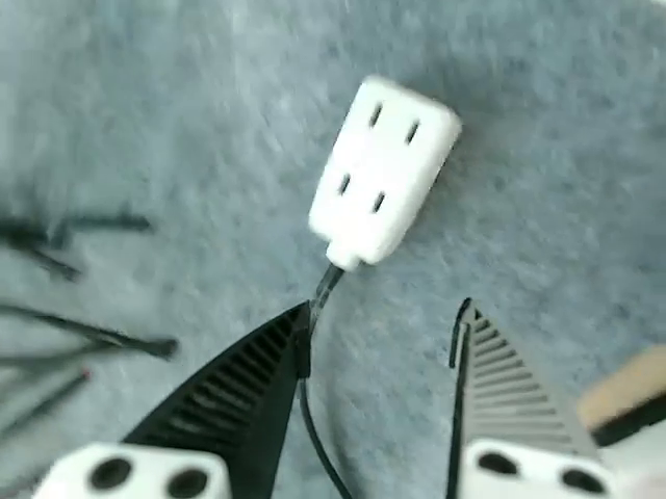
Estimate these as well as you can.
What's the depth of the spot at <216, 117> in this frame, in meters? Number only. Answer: 0.164
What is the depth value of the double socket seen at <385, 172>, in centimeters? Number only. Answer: 13.8
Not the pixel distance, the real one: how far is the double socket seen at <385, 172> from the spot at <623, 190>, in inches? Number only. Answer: 2.9
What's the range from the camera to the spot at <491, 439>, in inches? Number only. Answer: 3.1
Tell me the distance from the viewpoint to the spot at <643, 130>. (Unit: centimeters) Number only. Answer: 13.8
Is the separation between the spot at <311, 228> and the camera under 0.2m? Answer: Yes
